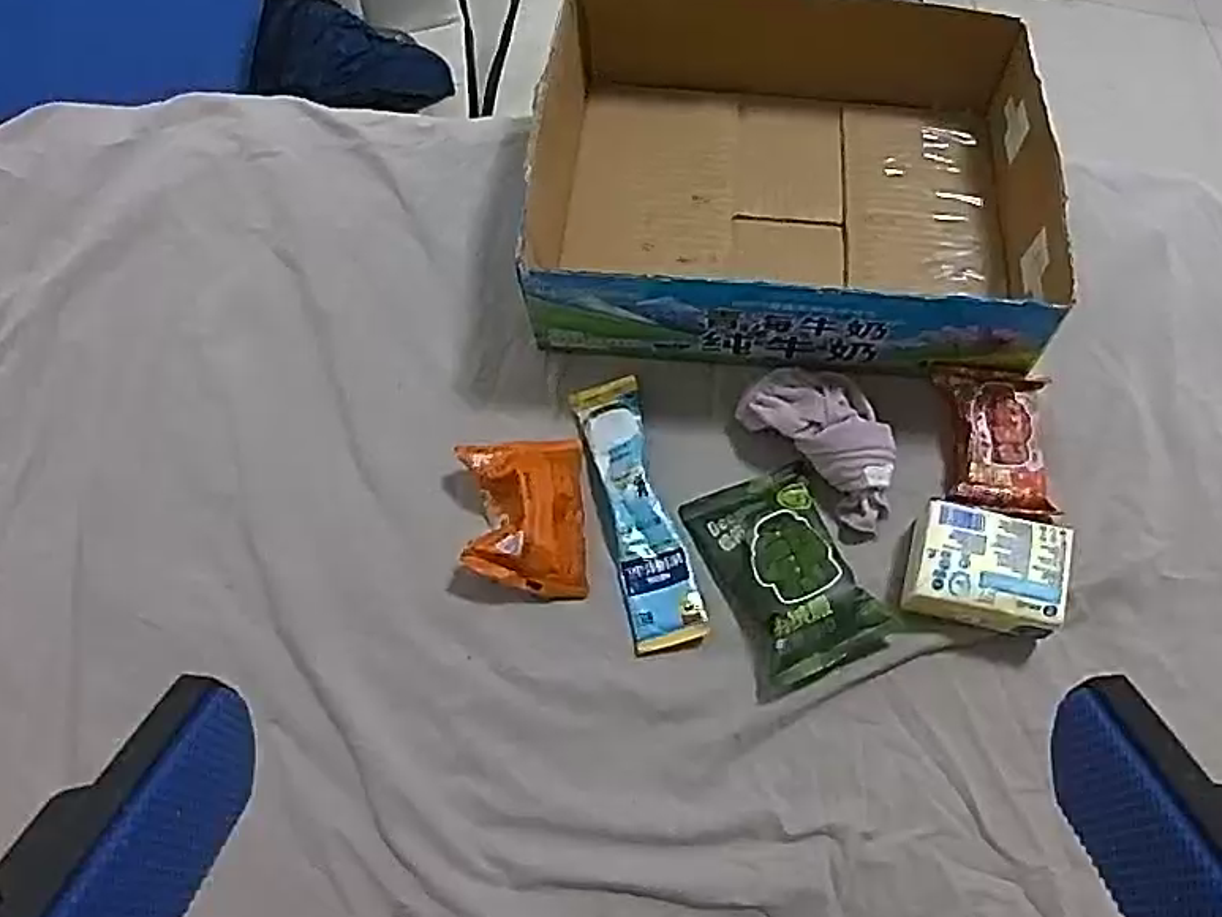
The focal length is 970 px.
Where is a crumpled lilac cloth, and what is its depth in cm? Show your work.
Pixel: (824, 438)
Opposite edges: (768, 373), (889, 500)
Span in pixels = √((889 - 768)² + (500 - 373)²) = 175 px
Actual span ≈ 9.5 cm
Depth = focal length × actual span / span in pixels = 970 × 9.5 / 175 = 52.7 cm
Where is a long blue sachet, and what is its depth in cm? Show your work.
Pixel: (637, 538)
Opposite edges: (594, 389), (676, 648)
Span in pixels = √((676 - 594)² + (648 - 389)²) = 272 px
Actual span ≈ 14.8 cm
Depth = focal length × actual span / span in pixels = 970 × 14.8 / 272 = 52.8 cm
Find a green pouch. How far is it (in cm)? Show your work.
Pixel: (788, 579)
Opposite edges: (746, 484), (831, 671)
Span in pixels = √((831 - 746)² + (671 - 484)²) = 205 px
Actual span ≈ 10.8 cm
Depth = focal length × actual span / span in pixels = 970 × 10.8 / 205 = 51.1 cm
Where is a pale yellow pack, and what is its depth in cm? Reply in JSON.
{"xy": [991, 568], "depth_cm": 46.9}
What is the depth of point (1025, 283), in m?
0.546
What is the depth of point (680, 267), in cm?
57.0
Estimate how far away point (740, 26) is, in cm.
56.6
